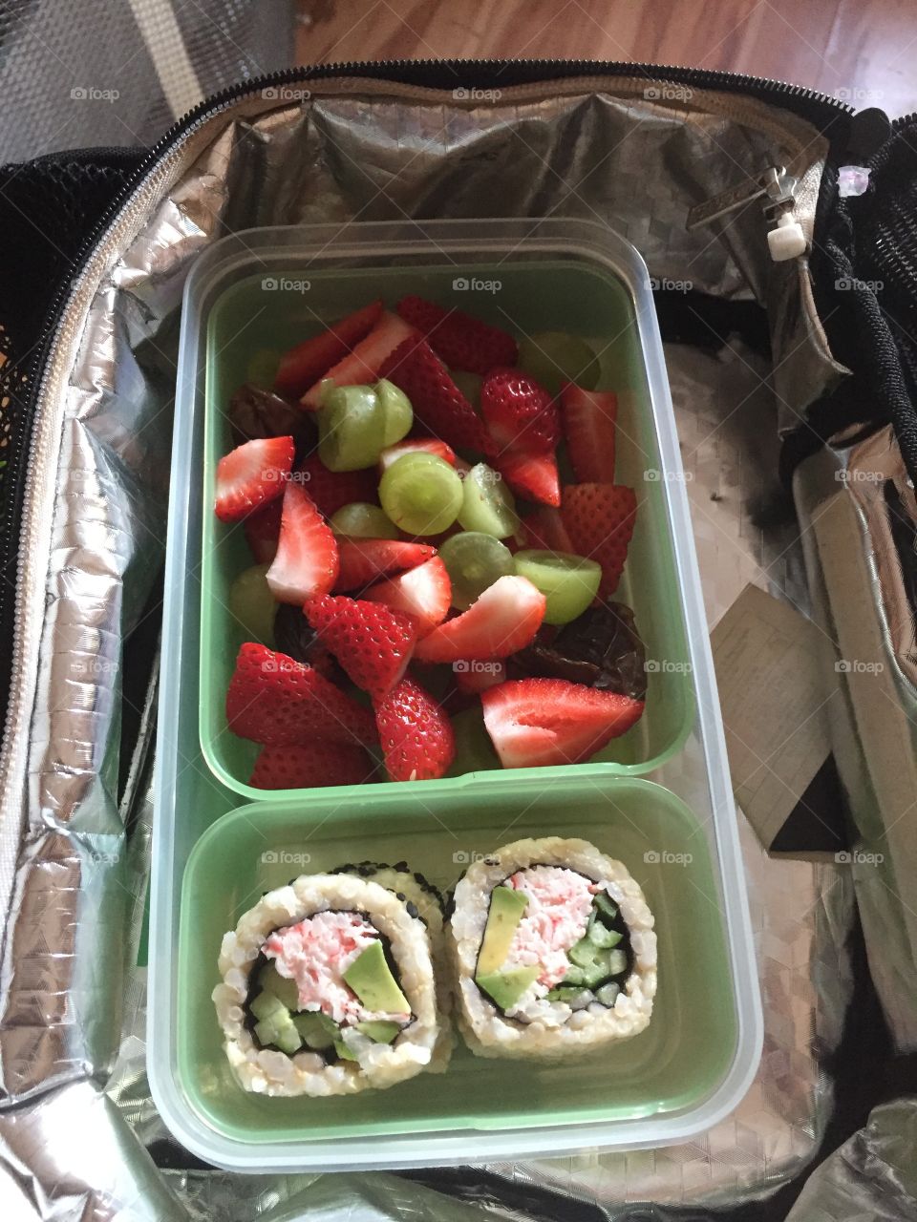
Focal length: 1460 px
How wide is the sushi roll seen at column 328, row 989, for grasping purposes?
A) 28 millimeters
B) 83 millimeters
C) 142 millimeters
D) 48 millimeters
D
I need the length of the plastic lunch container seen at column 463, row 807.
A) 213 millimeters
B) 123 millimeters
A
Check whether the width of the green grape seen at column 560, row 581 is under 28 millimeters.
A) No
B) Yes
B
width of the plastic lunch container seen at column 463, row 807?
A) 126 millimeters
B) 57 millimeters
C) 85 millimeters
A
